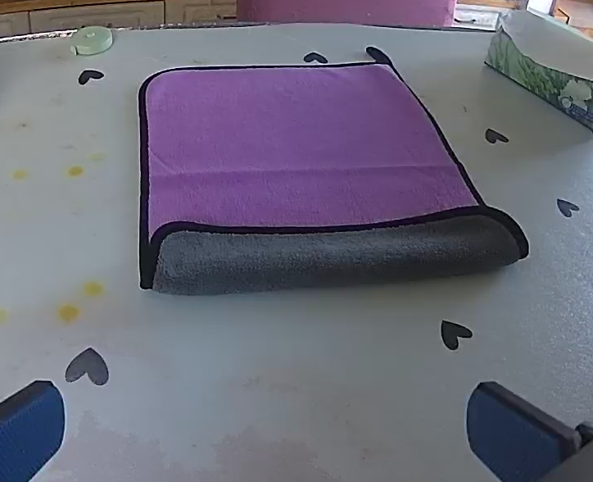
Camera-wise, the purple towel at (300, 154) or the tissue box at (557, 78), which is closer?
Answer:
The purple towel is closer.
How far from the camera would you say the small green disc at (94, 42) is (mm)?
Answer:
That's 650 mm.
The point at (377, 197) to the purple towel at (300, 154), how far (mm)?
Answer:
Roughly 81 mm in a straight line.
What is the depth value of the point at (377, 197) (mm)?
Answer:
Looks like 514 mm.
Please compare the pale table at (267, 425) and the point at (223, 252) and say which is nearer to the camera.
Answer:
The pale table at (267, 425), I think.
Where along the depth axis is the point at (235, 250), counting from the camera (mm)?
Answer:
About 429 mm.
